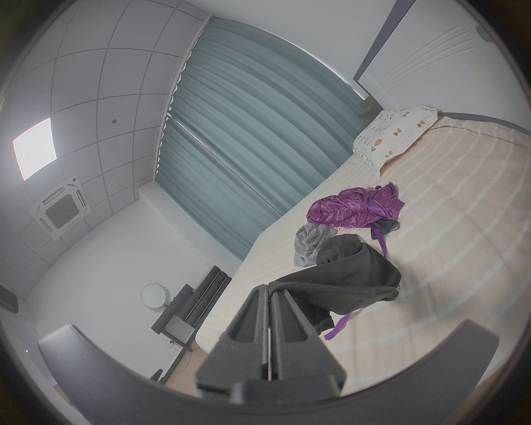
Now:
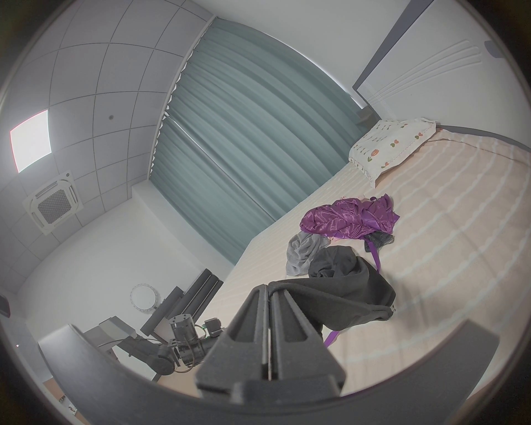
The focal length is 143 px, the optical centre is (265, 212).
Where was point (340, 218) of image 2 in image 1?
[346, 208]
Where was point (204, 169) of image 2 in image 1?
[209, 167]
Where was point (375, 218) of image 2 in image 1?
[381, 205]
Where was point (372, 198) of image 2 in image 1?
[378, 187]
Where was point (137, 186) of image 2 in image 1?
[144, 187]
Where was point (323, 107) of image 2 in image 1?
[325, 100]
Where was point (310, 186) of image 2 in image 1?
[315, 179]
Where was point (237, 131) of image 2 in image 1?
[240, 128]
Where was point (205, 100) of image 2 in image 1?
[207, 99]
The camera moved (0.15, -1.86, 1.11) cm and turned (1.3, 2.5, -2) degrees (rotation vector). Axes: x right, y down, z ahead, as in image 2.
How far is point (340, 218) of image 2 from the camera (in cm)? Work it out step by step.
Match in image 1: (346, 208)
Lens distortion: too large to triangulate
Estimated depth ≈ 51.5 cm
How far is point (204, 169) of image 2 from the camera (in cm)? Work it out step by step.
Match in image 1: (209, 167)
Lens distortion: small
Corrected for the turn = (209, 167) rotated by (-1.3, -2.5, 2) degrees = (204, 168)
Shift in y = 168 - 169 = -1 px, too small to triangulate
Estimated depth ≈ 204.4 cm
